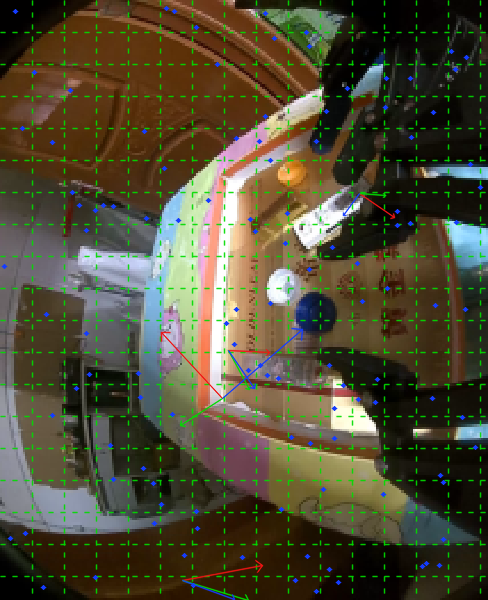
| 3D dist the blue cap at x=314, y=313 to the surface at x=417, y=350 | 7.8 cm |
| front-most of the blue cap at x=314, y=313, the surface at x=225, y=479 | the blue cap at x=314, y=313 |
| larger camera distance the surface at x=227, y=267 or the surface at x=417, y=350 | the surface at x=227, y=267 |
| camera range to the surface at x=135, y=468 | 119.3 cm |
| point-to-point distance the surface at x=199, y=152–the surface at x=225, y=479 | 86.6 cm |
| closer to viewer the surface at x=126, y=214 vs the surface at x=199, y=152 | the surface at x=199, y=152 |
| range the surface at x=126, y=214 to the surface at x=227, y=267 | 111.1 cm |
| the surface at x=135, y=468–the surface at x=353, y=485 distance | 185.0 cm |
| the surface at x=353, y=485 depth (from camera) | 12.3 cm |
